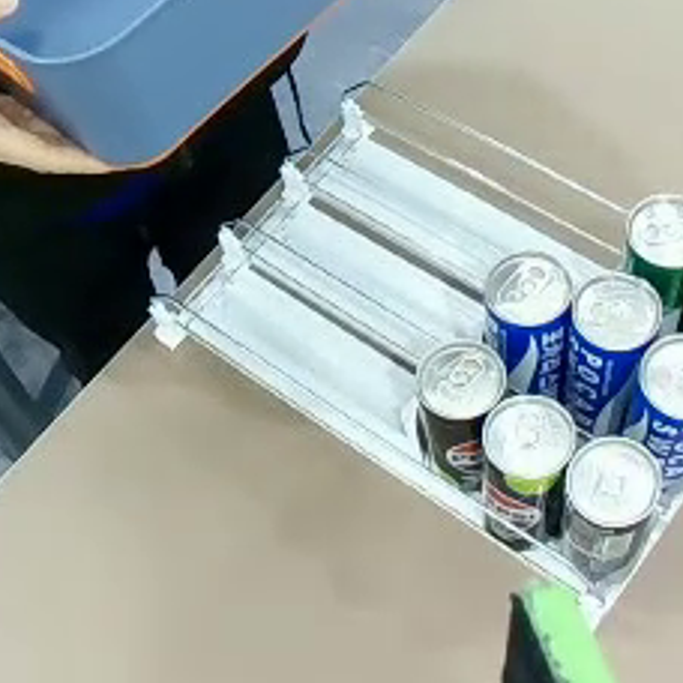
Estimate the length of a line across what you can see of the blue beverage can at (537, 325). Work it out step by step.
True size: about 4.3 cm
Endpoints: (492, 325), (567, 325)
Size in pixels = 567 - 492 = 75 px
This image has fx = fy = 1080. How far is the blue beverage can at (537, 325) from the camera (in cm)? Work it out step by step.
Depth = focal length * true size / size in pixels = 1080 * 4.3 / 75 = 61.9 cm
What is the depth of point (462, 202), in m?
0.800
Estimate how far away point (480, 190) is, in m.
0.808
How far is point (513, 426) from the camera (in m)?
0.575
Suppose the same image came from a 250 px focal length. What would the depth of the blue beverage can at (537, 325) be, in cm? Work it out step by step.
Depth = focal length * true size / size in pixels = 250 * 4.3 / 75 = 14.3 cm
